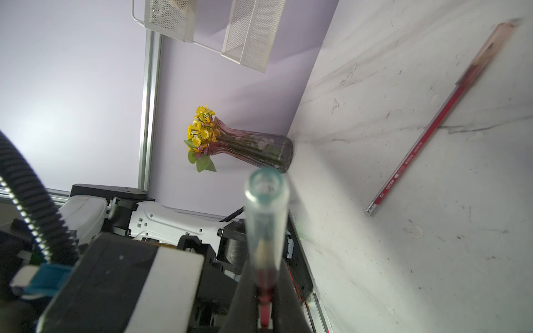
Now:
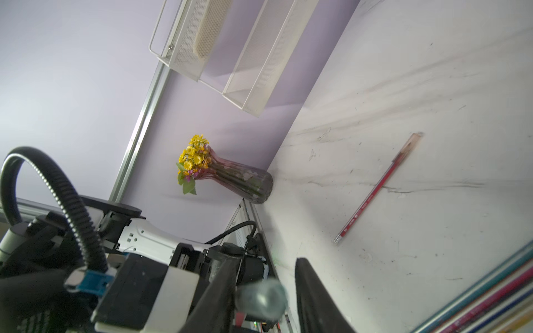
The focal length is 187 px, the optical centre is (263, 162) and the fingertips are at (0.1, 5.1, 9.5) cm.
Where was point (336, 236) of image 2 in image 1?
[369, 205]
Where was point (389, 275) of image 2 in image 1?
[453, 257]
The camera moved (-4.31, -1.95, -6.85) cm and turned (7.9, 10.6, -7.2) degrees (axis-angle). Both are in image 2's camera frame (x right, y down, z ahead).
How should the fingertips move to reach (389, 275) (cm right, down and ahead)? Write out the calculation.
Same point in image 1: (453, 257)
Lens distortion: small, but non-square pixels can throw off triangulation
Estimated depth ≈ 23.8 cm
Right of the camera ≈ 16.1 cm
Down from the camera ≈ 13.4 cm
Offset = (right, down, depth) − fingertips = (16.1, 13.4, 23.8) − (0.1, 5.1, 9.5) = (16.0, 8.3, 14.3) cm
Would closing now pinch that exact spot? no
